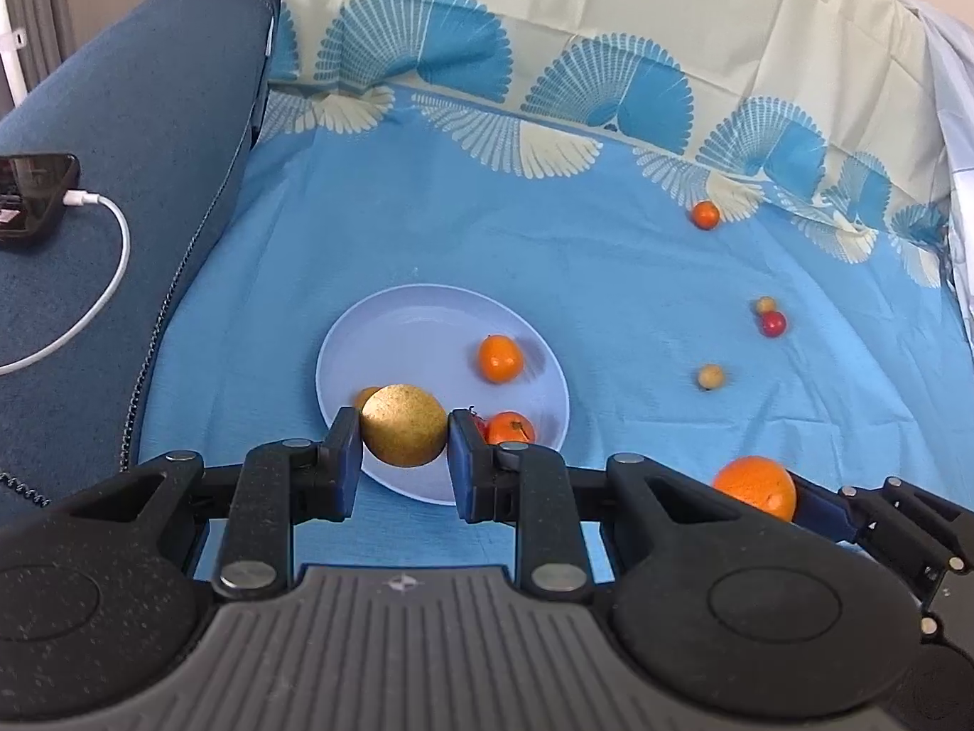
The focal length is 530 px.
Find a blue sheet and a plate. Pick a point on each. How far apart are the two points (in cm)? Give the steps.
Blue sheet: pixel (234, 329), depth ≈ 40.4 cm
Plate: pixel (420, 333), depth ≈ 43.6 cm
Offset in the image plane ≈ 14.7 cm
Depth offset = 43.6 - 40.4 = 3.2 cm
Distance = sqrt(offset in the image plane^2 + depth offset^2) = sqrt(14.7^2 + 3.2^2) = 15.0 cm
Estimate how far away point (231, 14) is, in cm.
52.8
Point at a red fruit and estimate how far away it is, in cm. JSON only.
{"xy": [775, 323], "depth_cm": 50.3}
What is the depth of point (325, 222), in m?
0.511
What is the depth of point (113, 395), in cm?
28.9
